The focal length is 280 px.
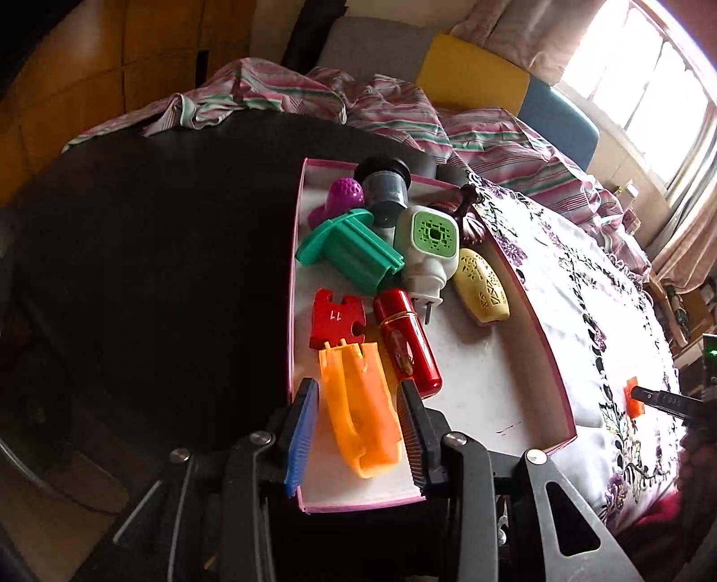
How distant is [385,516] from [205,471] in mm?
111

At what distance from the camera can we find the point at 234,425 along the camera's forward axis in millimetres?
138

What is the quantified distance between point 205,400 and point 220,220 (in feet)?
0.549

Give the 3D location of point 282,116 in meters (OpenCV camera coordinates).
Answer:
(-0.146, -0.388, 0.427)

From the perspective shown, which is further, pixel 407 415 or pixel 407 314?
pixel 407 314

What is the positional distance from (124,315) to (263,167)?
240 millimetres

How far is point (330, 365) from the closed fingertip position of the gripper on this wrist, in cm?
1.6

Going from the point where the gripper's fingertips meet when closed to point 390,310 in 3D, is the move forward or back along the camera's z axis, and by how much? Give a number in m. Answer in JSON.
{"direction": "forward", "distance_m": 0.036}

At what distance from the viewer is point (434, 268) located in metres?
0.188

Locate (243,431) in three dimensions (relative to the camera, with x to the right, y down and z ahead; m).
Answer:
(-0.065, 0.068, 0.138)

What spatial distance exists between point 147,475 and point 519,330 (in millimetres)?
293

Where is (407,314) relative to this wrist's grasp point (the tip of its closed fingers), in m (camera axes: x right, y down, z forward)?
(0.031, -0.034, 0.033)

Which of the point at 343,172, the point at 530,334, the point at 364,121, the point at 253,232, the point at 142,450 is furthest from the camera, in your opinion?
the point at 364,121

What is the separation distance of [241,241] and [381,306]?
0.137 m

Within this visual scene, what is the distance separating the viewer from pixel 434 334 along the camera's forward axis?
0.643ft

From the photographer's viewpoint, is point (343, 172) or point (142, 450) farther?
point (343, 172)

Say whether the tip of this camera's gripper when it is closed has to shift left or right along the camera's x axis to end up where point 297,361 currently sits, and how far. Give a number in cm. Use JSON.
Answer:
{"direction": "left", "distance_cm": 3.5}

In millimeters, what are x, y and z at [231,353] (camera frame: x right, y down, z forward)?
(-80, 26, 163)

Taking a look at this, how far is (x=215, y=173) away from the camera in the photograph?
271 millimetres

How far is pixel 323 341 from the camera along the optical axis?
15.7 centimetres

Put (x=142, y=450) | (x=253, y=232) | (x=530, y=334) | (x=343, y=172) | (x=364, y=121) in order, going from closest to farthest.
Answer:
(x=142, y=450)
(x=530, y=334)
(x=253, y=232)
(x=343, y=172)
(x=364, y=121)

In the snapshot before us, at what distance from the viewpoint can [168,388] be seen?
138 mm

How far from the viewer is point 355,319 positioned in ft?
0.556

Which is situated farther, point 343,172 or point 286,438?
point 343,172

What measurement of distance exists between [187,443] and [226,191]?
0.248 metres

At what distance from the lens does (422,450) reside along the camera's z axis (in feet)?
0.245

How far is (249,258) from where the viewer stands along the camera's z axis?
0.209 m
